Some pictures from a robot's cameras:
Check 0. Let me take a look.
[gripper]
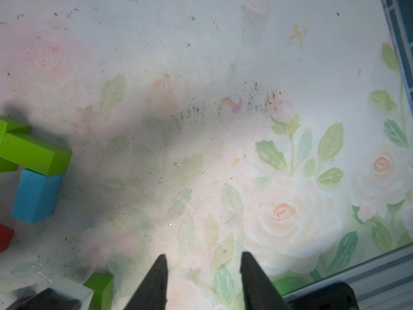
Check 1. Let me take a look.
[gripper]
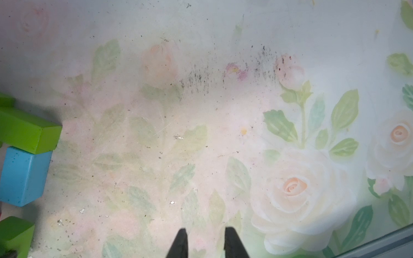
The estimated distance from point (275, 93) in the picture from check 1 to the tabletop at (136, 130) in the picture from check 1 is 7.1 inches.
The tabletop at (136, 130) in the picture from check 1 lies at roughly 9.0 inches from the camera.
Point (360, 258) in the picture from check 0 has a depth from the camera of 10.4 inches.
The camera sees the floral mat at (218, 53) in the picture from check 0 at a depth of 9.3 inches.
